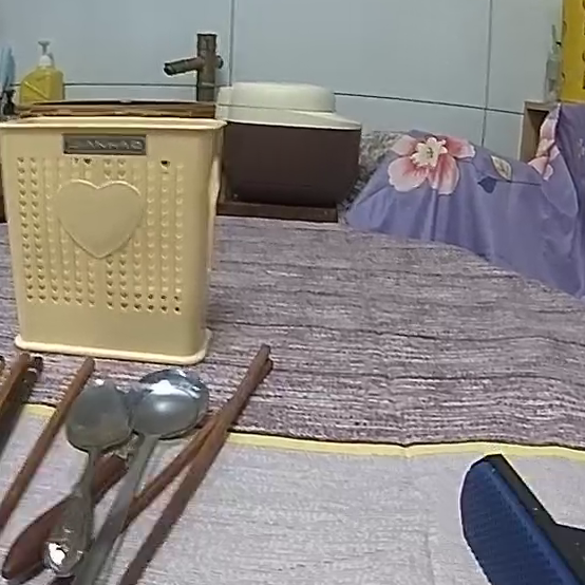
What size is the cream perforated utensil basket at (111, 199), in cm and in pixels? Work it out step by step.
Actual size ≈ 13.5 cm
Edge pixels: (8, 233), (212, 242)
Size in the image = √((212 - 8)² + (242 - 233)²) = 204 px
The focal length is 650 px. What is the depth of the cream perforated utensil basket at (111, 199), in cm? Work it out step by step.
Depth = focal length × actual size / size in the image = 650 × 13.5 / 204 = 43.0 cm
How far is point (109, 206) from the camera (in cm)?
40.1
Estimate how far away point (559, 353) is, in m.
0.432
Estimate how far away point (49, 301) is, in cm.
43.1
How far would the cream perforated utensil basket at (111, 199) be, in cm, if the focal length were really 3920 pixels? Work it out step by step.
Depth = focal length × actual size / size in the image = 3920 × 13.5 / 204 = 259.4 cm
